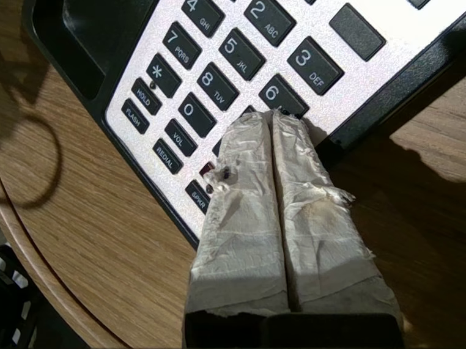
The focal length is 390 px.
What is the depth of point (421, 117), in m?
0.13
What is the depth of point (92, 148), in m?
0.23
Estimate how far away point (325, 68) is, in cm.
11.3
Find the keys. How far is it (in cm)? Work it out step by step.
Location: (233, 55)
Opposite edges: (226, 38), (257, 71)
Apparent span = √((257 - 226)² + (71 - 38)²) = 45 px
Real span ≈ 1.5 cm
Depth = focal length × real span / apparent span = 390 × 1.5 / 45 = 13.0 cm
